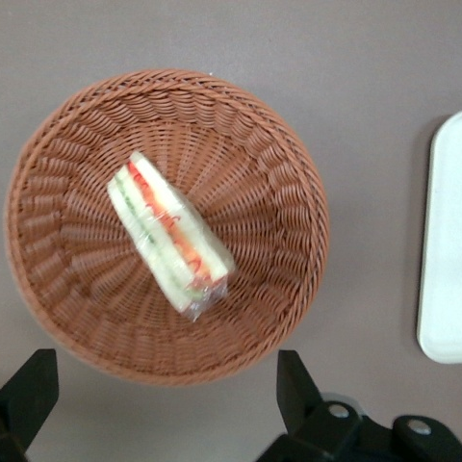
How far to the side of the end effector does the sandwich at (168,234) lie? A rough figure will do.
1 centimeter left
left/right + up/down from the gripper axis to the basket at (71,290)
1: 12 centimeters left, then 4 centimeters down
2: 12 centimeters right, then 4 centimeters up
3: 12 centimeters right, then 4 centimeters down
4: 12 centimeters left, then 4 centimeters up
1
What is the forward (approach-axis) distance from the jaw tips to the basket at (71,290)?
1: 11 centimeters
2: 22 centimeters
2
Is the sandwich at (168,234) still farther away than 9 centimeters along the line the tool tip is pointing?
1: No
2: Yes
2
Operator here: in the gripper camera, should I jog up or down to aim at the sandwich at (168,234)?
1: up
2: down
1
